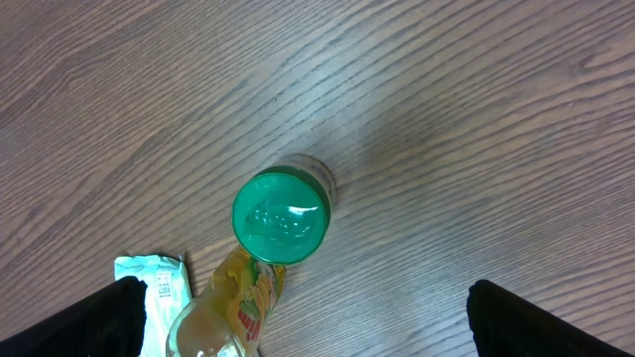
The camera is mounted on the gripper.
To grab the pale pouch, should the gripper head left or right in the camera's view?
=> left
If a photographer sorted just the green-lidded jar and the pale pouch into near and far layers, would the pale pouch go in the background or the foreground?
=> the background
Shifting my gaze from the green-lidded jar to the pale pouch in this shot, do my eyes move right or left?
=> left
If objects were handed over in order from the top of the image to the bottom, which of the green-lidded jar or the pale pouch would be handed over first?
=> the green-lidded jar
